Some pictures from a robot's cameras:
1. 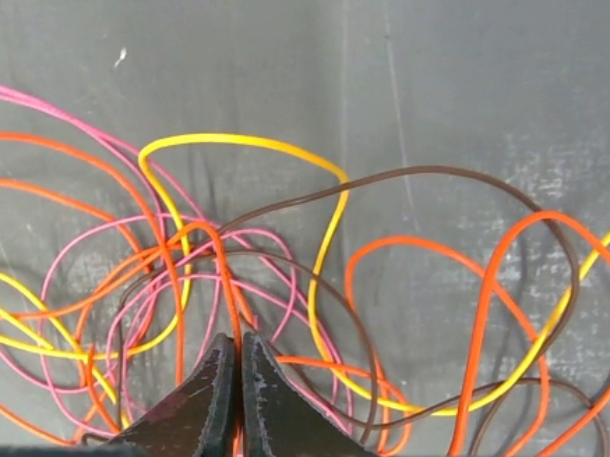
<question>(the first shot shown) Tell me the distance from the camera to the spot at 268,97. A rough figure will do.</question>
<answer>Approximately 177 millimeters</answer>
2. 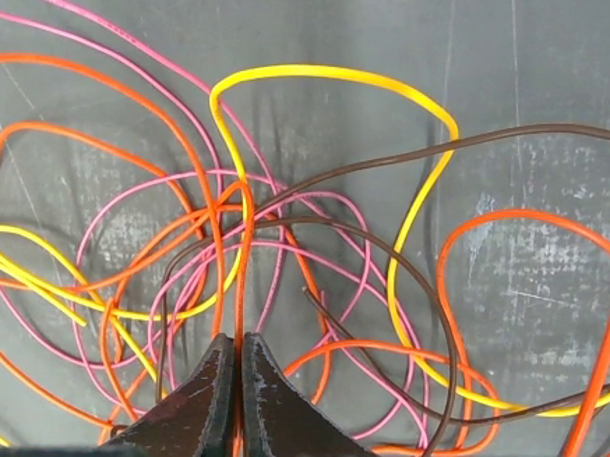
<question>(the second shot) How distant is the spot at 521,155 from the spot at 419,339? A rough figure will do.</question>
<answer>Approximately 59 millimeters</answer>
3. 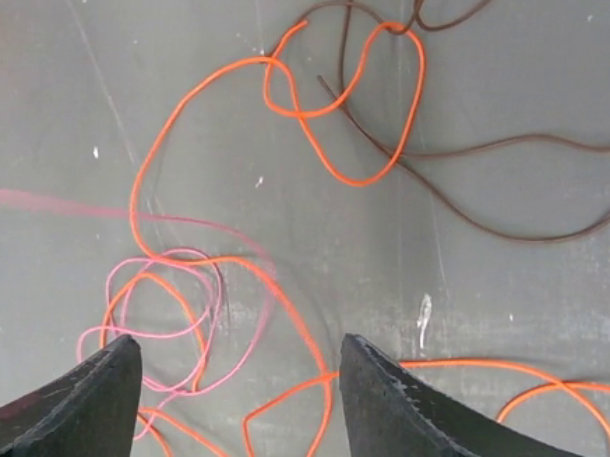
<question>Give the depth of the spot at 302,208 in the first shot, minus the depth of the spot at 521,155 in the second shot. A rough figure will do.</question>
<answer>29 millimeters</answer>
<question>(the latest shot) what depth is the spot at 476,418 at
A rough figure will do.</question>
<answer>Approximately 91 millimeters</answer>
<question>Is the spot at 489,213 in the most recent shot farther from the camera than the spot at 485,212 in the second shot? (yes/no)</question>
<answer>Yes</answer>
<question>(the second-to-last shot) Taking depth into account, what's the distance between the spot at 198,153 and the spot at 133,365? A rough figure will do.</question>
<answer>Approximately 77 millimeters</answer>
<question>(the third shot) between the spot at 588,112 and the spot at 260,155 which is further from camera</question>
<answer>The spot at 260,155</answer>
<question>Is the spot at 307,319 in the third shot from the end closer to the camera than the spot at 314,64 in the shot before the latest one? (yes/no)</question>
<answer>No</answer>
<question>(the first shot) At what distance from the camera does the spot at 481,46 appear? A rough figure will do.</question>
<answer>Approximately 167 millimeters</answer>
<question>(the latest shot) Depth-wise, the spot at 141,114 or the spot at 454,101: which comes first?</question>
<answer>The spot at 454,101</answer>
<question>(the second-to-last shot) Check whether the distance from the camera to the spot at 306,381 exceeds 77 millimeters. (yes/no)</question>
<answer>Yes</answer>
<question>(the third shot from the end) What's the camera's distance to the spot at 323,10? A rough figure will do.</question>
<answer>Approximately 171 millimeters</answer>
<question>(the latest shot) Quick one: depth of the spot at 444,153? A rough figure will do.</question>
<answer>Approximately 260 millimeters</answer>
